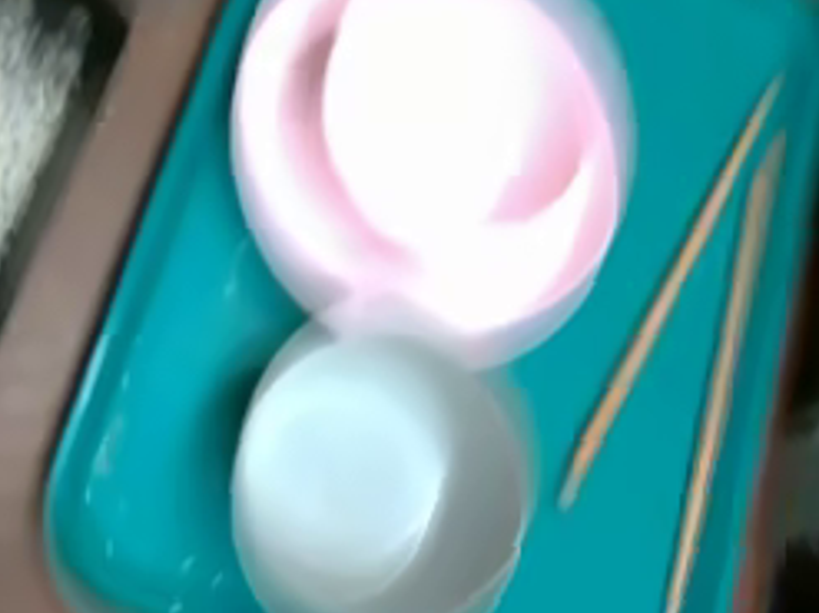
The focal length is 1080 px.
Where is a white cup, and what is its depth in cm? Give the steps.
Location: (382, 465)
Edges: (241, 454), (518, 546)
Size in the image = sqrt((518 - 241)**2 + (546 - 454)**2) = 292 px
Real size ~ 11.2 cm
Depth = focal length * real size / size in the image = 1080 * 11.2 / 292 = 41.4 cm
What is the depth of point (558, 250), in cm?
47.7
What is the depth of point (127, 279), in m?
0.418
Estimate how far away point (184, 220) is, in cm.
44.2
